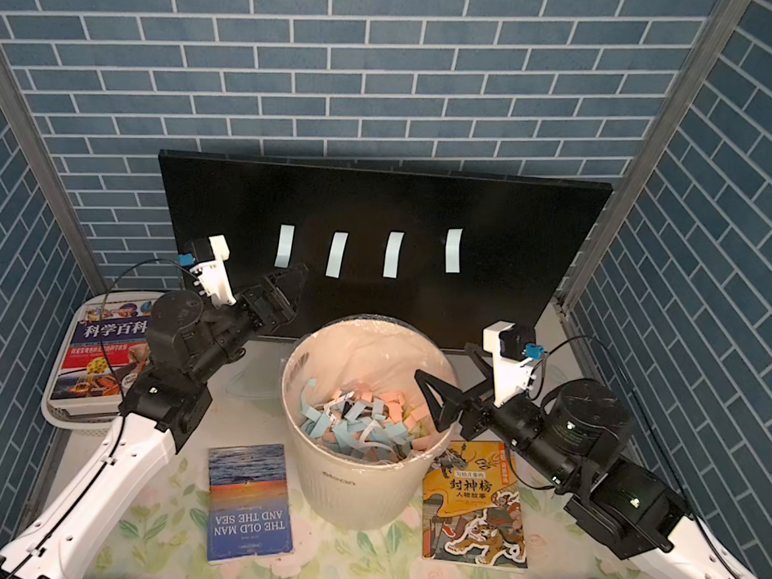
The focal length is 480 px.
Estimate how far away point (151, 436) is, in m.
0.505
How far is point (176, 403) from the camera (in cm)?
53.7
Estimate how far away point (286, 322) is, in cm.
59.8
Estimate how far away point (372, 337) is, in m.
0.809
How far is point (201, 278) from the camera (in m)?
0.611
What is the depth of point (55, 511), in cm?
44.1
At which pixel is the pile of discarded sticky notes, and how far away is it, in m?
(360, 424), 0.857 m
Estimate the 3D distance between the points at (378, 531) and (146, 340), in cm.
57.6
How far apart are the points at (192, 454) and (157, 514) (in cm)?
12.3
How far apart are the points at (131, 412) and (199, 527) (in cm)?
42.9
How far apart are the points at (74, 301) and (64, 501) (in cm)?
78.4
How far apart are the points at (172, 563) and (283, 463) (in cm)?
25.6
